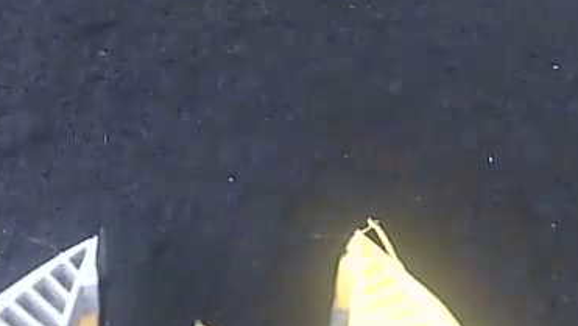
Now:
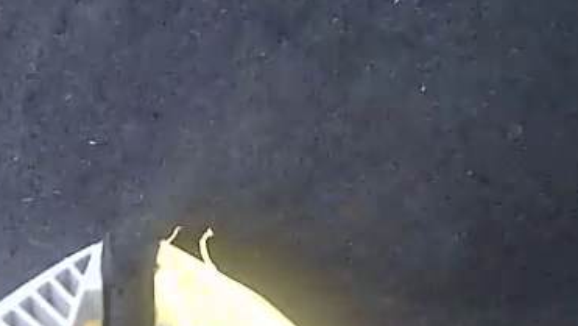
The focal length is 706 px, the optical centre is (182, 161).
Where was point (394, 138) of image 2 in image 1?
out of view
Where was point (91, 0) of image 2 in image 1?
out of view
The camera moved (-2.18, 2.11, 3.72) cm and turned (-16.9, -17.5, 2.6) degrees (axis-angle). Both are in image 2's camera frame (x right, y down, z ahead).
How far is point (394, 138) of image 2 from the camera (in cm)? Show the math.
Match in image 1: out of view, so can't triangulate
Depth ≈ 13.2 cm
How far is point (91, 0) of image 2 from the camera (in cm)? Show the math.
Match in image 1: out of view, so can't triangulate
Depth ≈ 13.7 cm
